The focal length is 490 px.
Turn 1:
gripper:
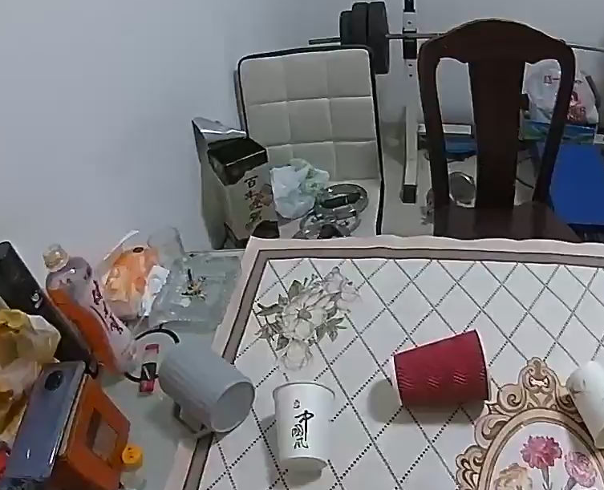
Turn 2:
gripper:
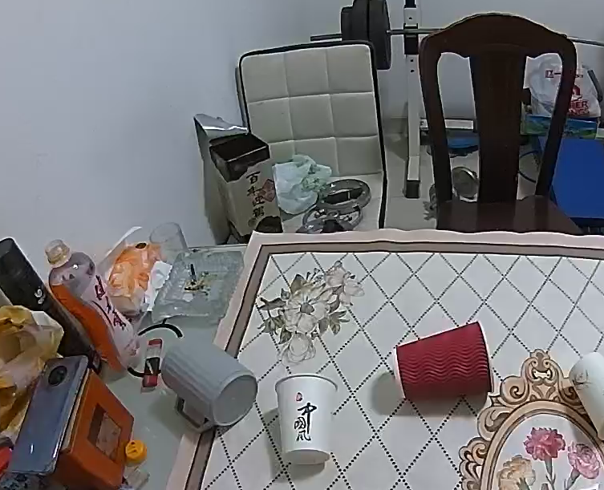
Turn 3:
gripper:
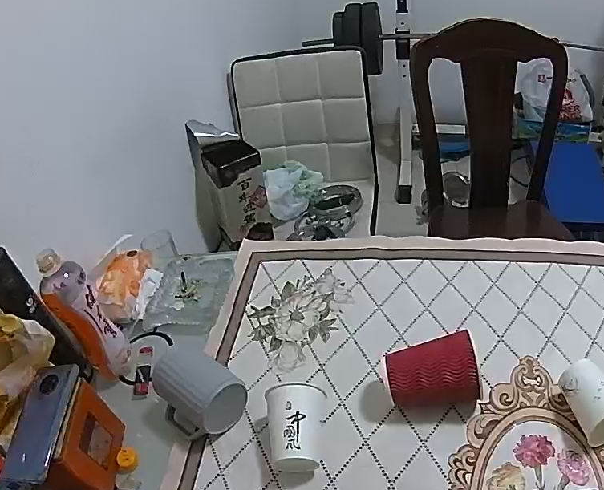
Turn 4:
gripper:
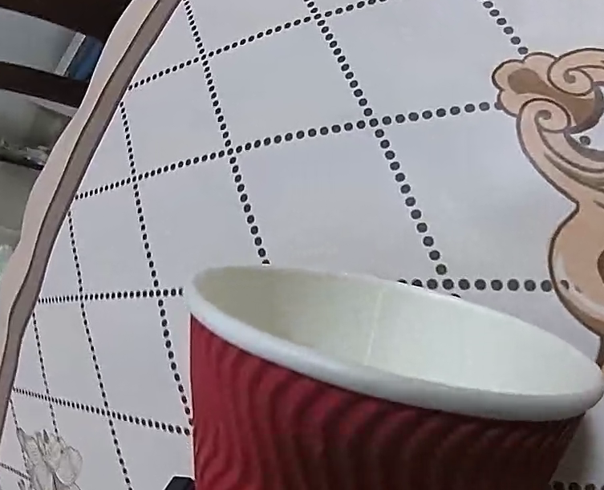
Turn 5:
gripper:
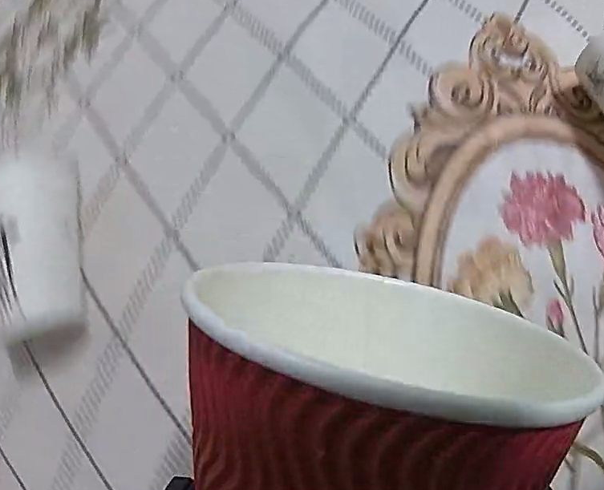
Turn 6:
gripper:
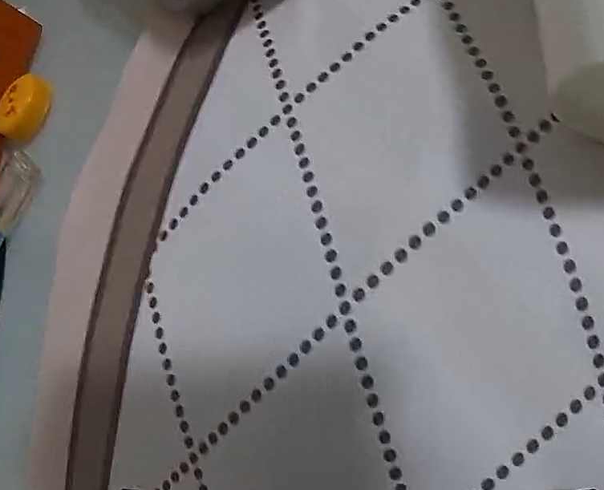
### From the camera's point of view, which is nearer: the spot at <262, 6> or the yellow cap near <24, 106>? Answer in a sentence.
The spot at <262, 6> is nearer.

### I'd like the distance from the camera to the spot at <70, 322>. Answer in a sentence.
I'd estimate 0.5 ft.

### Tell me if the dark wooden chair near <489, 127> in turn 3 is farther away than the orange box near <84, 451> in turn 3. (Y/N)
Y.

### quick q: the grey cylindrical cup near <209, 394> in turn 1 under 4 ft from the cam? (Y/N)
Y.

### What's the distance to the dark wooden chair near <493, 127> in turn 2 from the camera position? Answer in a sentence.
The dark wooden chair near <493, 127> in turn 2 sits about 4.0 ft away.

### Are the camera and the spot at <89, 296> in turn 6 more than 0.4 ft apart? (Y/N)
Y.

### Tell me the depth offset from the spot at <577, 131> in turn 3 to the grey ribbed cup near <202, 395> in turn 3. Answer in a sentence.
Depth difference is -4.4 ft.

